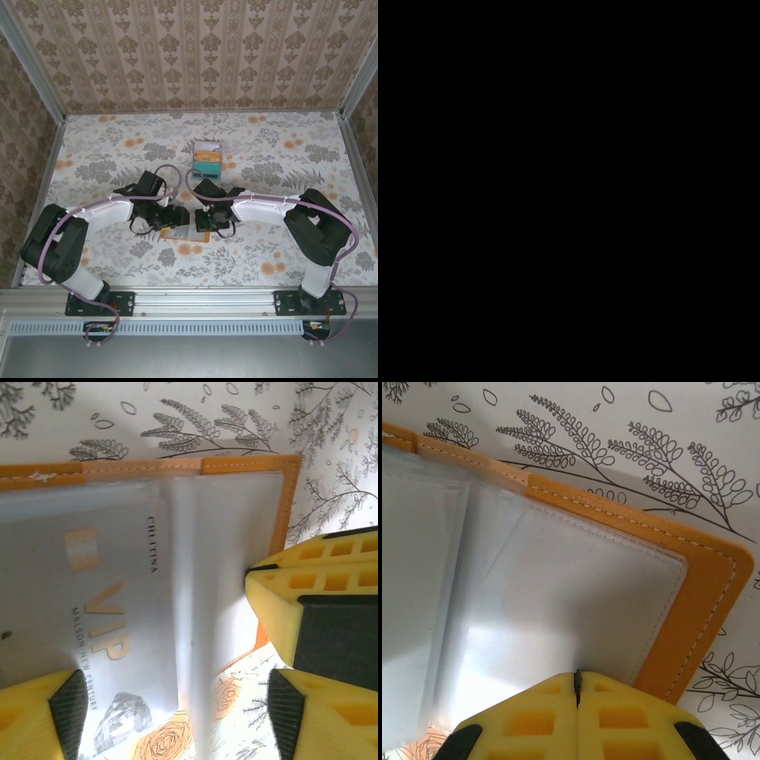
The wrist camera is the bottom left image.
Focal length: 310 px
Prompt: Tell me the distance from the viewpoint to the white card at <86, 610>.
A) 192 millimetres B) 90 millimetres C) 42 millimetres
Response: B

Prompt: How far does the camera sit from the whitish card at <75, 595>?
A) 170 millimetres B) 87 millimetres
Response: B

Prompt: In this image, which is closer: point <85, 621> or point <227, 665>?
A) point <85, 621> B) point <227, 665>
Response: A

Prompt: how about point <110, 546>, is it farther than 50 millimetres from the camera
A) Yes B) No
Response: A

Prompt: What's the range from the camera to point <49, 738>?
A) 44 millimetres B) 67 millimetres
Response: B

